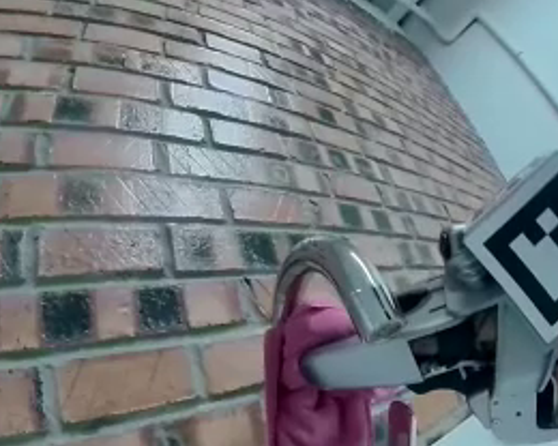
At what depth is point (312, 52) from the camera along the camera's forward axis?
30.98 inches

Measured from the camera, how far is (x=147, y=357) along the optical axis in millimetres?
255

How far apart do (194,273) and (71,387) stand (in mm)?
152

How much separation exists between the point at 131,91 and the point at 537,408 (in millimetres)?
525

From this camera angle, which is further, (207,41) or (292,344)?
(207,41)

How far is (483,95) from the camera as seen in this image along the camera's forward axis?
140.4 cm

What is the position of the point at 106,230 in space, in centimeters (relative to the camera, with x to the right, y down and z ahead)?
(-16.5, 0.2, 30.3)

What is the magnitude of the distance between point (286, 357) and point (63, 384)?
0.592 feet

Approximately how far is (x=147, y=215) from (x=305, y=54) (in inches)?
24.03

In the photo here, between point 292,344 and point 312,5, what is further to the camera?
point 312,5

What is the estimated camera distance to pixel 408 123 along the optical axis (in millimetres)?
881

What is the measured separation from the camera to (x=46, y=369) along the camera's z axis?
0.21 m

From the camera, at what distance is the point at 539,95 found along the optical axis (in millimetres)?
1170

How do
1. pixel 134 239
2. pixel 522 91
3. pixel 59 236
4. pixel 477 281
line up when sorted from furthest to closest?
pixel 522 91 → pixel 134 239 → pixel 59 236 → pixel 477 281

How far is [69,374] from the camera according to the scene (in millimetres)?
219

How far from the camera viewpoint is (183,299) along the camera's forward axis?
0.990 ft

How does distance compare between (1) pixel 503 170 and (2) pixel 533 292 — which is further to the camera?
(1) pixel 503 170

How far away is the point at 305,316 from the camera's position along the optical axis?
0.20m

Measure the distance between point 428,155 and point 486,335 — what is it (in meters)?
0.80

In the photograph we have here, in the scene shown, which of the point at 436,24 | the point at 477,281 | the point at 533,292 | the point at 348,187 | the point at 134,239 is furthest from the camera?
the point at 436,24

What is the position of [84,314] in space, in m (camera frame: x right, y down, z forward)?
(-0.166, 0.069, 0.252)

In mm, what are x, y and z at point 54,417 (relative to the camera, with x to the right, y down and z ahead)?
(-177, 134, 196)

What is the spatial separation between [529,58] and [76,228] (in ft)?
5.87
